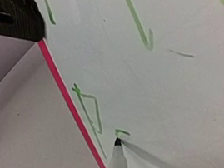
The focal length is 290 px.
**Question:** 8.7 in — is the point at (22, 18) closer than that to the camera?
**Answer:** yes

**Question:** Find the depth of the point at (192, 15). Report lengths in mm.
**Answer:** 64 mm

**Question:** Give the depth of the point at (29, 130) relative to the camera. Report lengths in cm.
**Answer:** 43.4 cm

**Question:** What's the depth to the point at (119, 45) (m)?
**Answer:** 0.093 m

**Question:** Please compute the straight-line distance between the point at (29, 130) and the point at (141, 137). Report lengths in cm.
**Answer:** 35.0 cm

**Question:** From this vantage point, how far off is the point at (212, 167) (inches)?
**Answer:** 3.6 in

